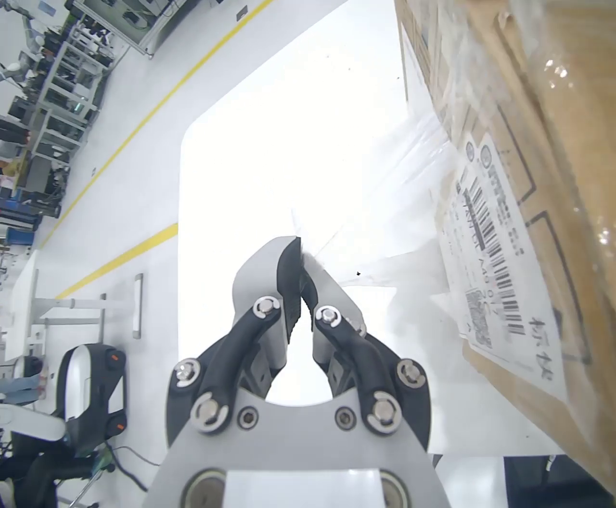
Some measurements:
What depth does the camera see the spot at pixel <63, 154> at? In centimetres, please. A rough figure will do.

367 cm.

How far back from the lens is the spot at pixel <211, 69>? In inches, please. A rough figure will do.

About 68 in.

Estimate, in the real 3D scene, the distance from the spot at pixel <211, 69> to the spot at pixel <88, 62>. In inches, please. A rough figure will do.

My estimate is 139 in.

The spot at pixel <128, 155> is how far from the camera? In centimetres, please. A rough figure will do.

229 cm from the camera.

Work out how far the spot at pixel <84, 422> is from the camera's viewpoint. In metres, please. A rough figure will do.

It's 1.25 m away.

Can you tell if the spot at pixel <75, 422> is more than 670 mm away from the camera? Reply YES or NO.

YES

